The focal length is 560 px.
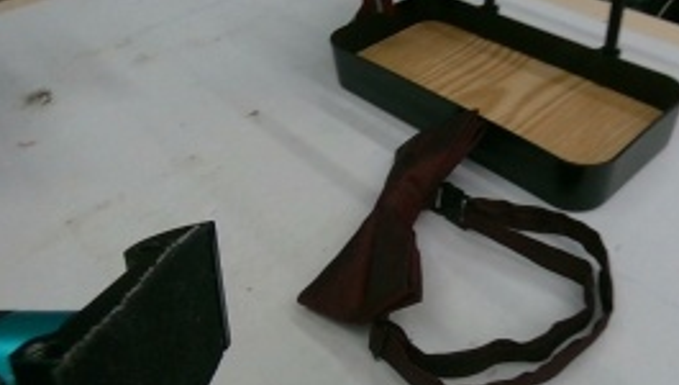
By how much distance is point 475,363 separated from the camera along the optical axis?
19.5 cm

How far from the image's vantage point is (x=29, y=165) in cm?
34.9

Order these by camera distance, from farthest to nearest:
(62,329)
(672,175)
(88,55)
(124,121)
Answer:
(88,55) > (124,121) > (672,175) > (62,329)

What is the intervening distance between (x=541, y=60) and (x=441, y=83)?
0.220 ft

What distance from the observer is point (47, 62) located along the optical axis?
17.64 inches

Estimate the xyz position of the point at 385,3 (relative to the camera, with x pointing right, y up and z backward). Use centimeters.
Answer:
(2.9, 11.4, -34.4)

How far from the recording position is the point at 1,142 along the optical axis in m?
0.372

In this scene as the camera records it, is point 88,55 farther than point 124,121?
Yes

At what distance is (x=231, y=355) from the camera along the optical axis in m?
0.228

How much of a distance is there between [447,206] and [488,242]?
0.027 metres

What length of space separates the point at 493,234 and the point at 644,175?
93 millimetres

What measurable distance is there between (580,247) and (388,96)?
0.145 meters

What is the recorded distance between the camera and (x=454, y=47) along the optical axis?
1.223ft

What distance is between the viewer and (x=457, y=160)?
0.259 m

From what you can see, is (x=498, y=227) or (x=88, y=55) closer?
(x=498, y=227)

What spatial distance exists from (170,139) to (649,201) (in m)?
0.270

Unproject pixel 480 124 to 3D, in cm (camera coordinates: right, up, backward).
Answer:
(6.8, 3.3, -26.5)

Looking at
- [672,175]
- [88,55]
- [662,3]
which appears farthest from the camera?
[662,3]

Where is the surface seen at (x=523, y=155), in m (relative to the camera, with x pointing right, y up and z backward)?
(0.089, 0.018, -0.261)

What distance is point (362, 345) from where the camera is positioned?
22.2 cm

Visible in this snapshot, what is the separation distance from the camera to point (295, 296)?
24.5 centimetres

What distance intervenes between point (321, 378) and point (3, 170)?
0.242 m

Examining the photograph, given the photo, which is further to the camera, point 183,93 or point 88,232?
point 183,93
